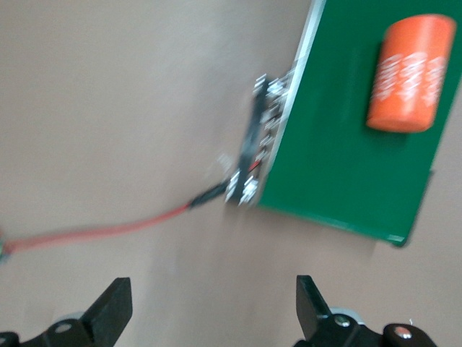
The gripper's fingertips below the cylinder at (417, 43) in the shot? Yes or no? Yes.
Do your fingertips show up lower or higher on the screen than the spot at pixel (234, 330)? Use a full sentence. In the camera image, the fingertips appear higher than the spot at pixel (234, 330).
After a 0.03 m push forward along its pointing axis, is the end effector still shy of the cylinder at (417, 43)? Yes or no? Yes.
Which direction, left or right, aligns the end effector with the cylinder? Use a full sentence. For alignment with the cylinder, the direction of travel is right.
